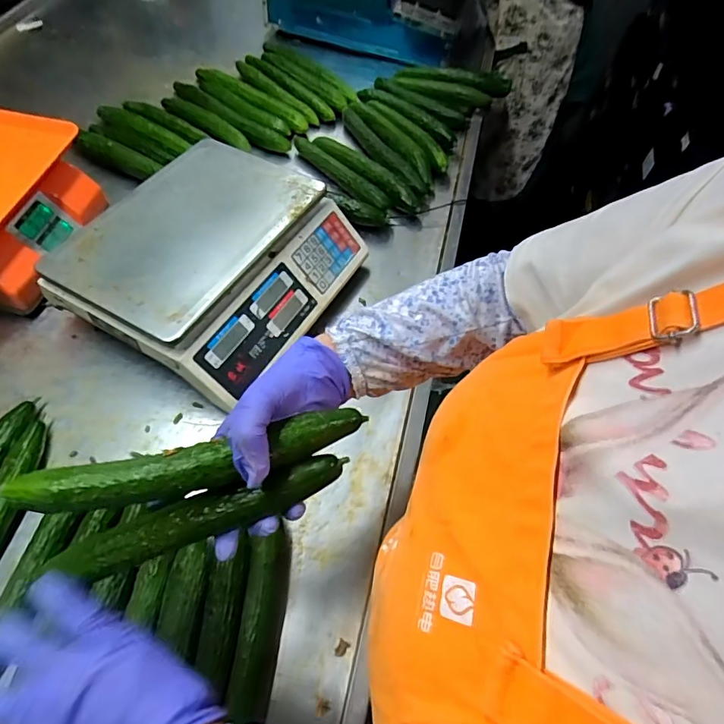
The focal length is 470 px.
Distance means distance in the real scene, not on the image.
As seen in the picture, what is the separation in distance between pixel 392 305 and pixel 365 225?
415mm

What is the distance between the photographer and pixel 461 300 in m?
0.40

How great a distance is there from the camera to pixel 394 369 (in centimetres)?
39.9

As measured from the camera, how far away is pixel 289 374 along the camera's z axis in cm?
34.9

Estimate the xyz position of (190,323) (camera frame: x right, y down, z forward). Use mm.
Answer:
(-197, -44, 543)

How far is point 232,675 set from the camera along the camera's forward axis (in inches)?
16.86

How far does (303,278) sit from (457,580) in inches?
19.60

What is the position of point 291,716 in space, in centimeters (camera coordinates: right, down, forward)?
(-6.7, 33.3, 44.4)

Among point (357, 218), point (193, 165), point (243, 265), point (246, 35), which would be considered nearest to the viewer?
point (243, 265)

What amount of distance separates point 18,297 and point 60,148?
0.735ft

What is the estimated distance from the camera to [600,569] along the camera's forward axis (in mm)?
188

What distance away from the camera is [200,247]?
60.2 cm

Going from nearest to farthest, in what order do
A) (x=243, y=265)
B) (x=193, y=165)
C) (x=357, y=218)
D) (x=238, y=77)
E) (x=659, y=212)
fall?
(x=659, y=212) → (x=243, y=265) → (x=193, y=165) → (x=357, y=218) → (x=238, y=77)

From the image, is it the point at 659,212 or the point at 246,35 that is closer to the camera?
the point at 659,212

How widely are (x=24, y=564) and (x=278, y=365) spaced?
0.36 meters

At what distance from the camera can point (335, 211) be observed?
702mm

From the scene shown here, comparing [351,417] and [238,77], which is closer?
[351,417]

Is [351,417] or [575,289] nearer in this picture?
[575,289]

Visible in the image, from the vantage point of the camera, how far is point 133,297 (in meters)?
0.55

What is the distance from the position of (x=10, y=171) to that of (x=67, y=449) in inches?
16.59

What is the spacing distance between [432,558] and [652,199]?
0.822 ft

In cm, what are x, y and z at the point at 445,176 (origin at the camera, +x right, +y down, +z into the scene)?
(15.3, -33.8, 85.9)

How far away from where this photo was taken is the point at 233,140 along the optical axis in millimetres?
874
